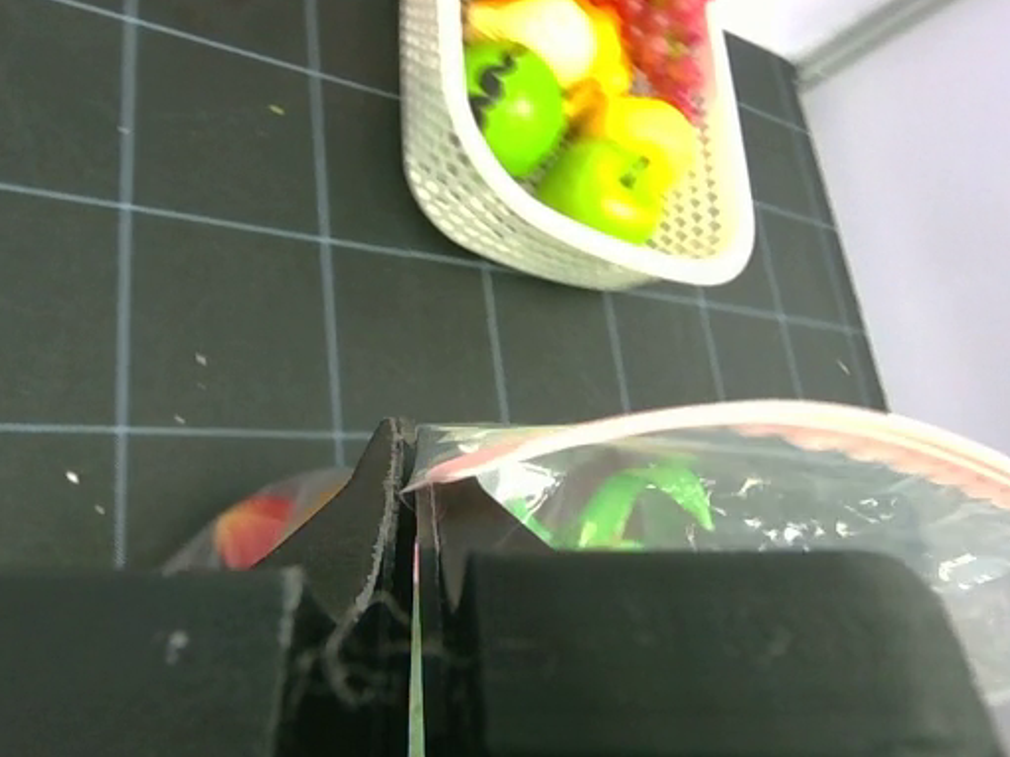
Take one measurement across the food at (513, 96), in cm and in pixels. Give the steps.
True size ≈ 7.0 cm
Edges: (487, 43), (545, 158)
Size in pixels = √((545 - 487)² + (158 - 43)²) = 129 px
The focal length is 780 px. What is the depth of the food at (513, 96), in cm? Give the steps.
Depth = focal length · true size / size in pixels = 780 · 7.0 / 129 = 42.3 cm
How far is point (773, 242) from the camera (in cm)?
68.2
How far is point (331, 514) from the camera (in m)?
0.10
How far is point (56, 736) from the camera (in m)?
0.03
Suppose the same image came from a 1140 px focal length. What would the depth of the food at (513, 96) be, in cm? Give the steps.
Depth = focal length · true size / size in pixels = 1140 · 7.0 / 129 = 61.9 cm
